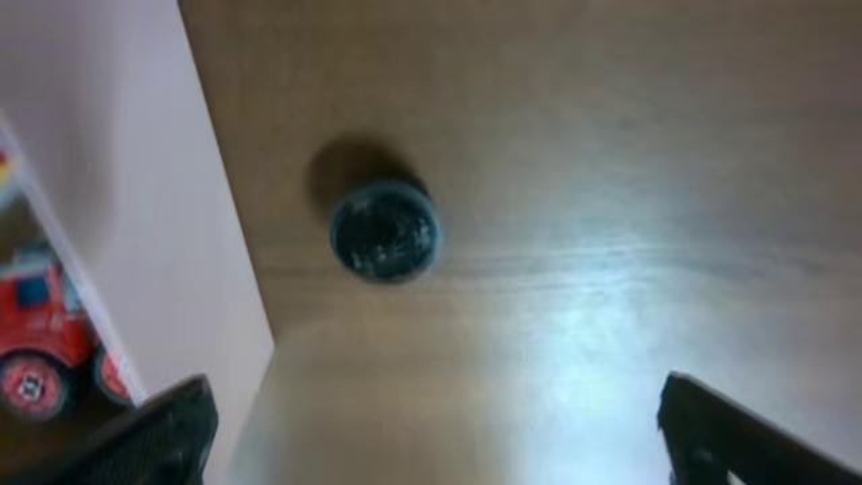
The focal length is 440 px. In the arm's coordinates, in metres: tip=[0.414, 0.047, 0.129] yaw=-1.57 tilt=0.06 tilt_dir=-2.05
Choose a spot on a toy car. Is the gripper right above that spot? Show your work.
Toy car: at (49, 345)
Going straight down, the gripper lands at: (416, 205)
Offset right in the image: about -0.159 m
Offset up in the image: about -0.051 m
Image right, in the arm's axes = (cos(yaw), sin(yaw)) = (cos(-1.57), sin(-1.57)) = (0.001, -1.000)
Image up, in the arm's axes = (-sin(yaw), cos(yaw)) = (1.000, 0.001)
Move = offset right * image right + offset up * image up = -0.159 * (0.001, -1.000) + (-0.051) * (1.000, 0.001) = (-0.051, 0.159) m
Goal = tip + move = (0.414, 0.047) + (-0.051, 0.159) = (0.363, 0.206) m
Length of the move = sqrt((-0.051)^2 + 0.159^2) = 0.167 m
Lined up (within 0.02 m)? 0.167 >= 0.02, so no
